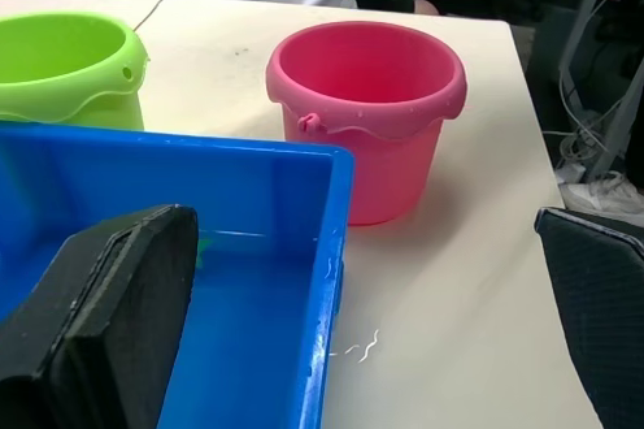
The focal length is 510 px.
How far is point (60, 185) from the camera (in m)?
0.268
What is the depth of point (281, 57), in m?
0.288
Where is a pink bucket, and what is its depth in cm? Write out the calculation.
Pixel: (373, 89)
Edge pixels: (318, 26), (428, 172)
Size in the image = √((428 - 318)² + (172 - 26)²) = 183 px
True size ≈ 11.6 cm
Depth = focal length · true size / size in the image = 510 · 11.6 / 183 = 32.3 cm
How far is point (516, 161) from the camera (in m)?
0.381
